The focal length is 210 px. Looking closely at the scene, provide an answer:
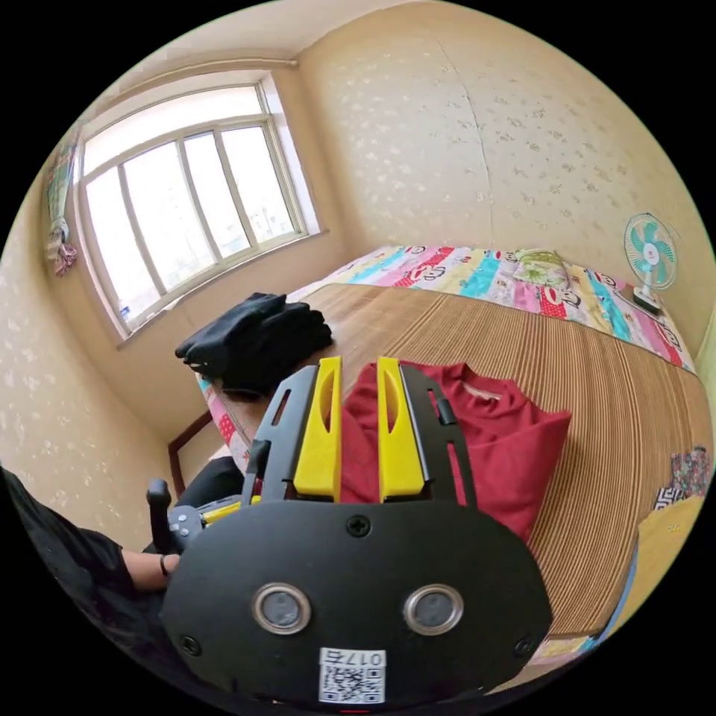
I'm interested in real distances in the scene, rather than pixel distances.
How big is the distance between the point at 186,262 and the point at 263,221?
2.290 ft

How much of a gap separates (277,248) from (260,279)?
0.268 metres

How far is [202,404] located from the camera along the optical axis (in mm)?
1387

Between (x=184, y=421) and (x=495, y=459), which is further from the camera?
(x=184, y=421)

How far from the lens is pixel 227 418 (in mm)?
500

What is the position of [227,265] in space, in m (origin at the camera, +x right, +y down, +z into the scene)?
(-0.937, -0.727, 1.275)

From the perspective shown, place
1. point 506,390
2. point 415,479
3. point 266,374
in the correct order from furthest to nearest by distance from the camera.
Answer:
point 266,374 > point 506,390 > point 415,479

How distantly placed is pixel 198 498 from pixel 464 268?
131.6 centimetres

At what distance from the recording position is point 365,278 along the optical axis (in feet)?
3.483

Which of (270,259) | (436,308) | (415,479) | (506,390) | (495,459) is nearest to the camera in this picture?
(415,479)

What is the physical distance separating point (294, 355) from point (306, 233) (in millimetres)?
1548

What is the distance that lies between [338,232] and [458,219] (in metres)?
1.042

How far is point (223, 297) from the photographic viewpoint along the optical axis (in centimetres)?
127.2

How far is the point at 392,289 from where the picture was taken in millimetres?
870

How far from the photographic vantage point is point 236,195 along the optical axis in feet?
3.698

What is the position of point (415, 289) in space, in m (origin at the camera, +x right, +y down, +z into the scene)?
(0.252, -0.315, 0.817)

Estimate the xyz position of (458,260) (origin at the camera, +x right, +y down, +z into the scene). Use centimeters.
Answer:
(57.6, -58.1, 100.4)

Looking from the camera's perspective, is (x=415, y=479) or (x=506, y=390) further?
(x=506, y=390)

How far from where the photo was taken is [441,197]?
1.037m

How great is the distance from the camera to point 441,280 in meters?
0.829

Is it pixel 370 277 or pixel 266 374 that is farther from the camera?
pixel 370 277

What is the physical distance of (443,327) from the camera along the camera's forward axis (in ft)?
1.899

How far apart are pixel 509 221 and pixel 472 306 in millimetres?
863
